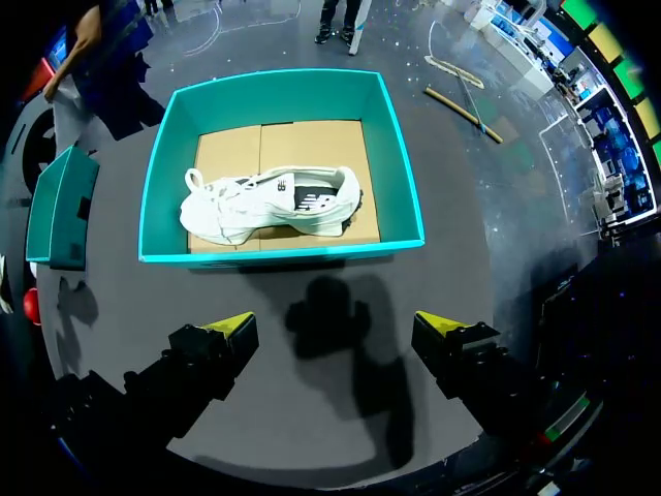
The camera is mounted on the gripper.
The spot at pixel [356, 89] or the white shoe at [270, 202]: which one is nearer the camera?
The white shoe at [270, 202].
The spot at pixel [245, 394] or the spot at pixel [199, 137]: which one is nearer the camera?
The spot at pixel [245, 394].
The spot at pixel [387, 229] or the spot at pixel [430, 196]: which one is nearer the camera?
The spot at pixel [387, 229].
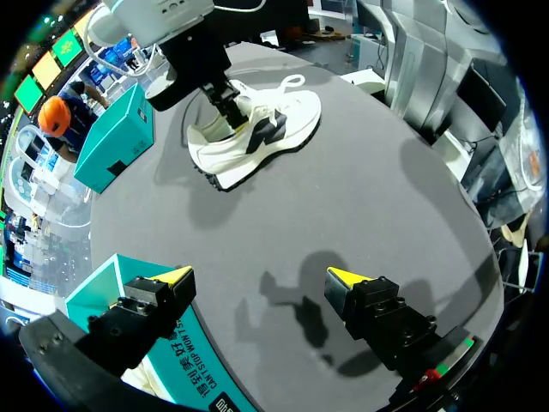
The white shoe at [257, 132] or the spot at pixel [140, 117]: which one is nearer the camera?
The white shoe at [257, 132].
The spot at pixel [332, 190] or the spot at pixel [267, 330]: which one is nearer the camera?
The spot at pixel [267, 330].
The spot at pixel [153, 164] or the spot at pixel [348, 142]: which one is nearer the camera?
The spot at pixel [348, 142].
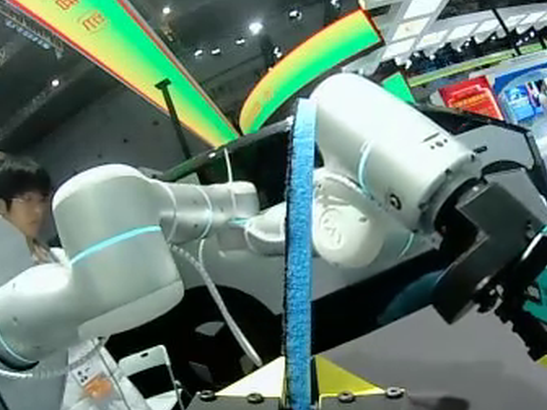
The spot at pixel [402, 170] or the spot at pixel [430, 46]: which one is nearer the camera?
The spot at pixel [402, 170].
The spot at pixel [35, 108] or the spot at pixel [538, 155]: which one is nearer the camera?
The spot at pixel [538, 155].
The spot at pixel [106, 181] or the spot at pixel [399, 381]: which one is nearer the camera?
The spot at pixel [106, 181].
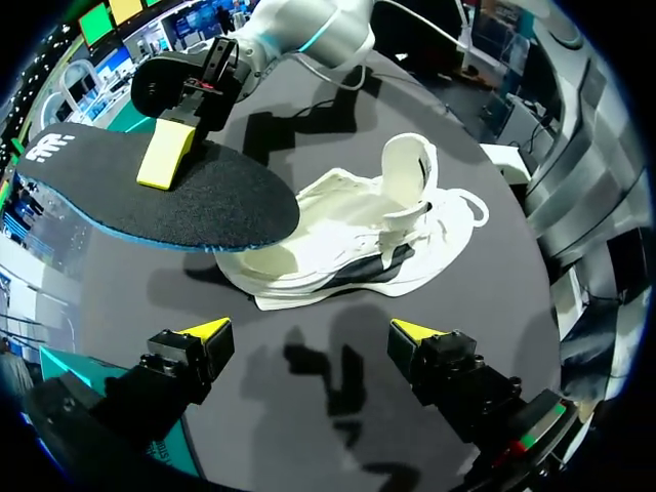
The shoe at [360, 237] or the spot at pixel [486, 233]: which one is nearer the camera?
The shoe at [360, 237].
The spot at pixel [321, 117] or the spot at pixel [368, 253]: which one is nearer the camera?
The spot at pixel [368, 253].
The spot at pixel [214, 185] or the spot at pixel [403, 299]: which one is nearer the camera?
The spot at pixel [214, 185].
